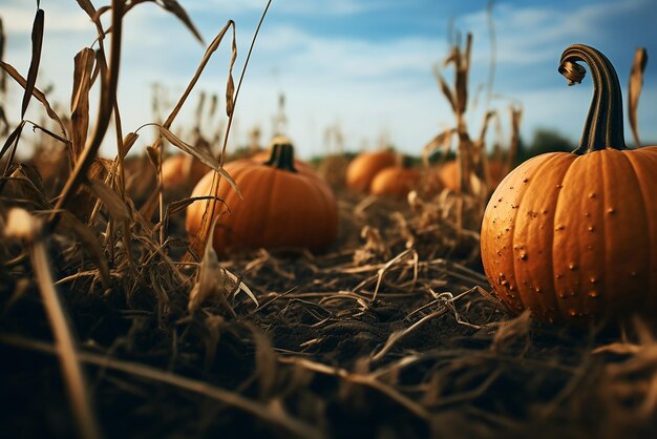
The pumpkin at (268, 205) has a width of 28.9 cm.
